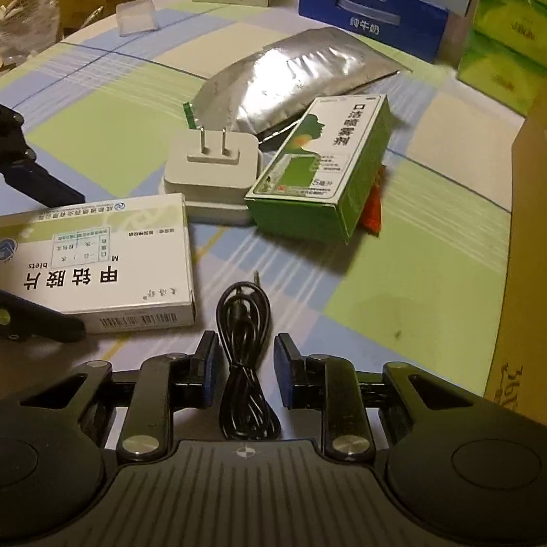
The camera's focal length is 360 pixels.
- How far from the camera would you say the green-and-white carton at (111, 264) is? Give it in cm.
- Around 16.7 centimeters
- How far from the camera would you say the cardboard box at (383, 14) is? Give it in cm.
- Around 39.7 centimeters
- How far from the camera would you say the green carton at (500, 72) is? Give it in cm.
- Around 34.0 centimeters
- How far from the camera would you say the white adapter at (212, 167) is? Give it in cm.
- Around 21.1 centimeters
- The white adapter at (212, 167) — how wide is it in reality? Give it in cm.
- Around 5.5 centimeters
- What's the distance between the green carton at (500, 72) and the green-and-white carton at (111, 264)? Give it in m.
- Around 0.503 meters
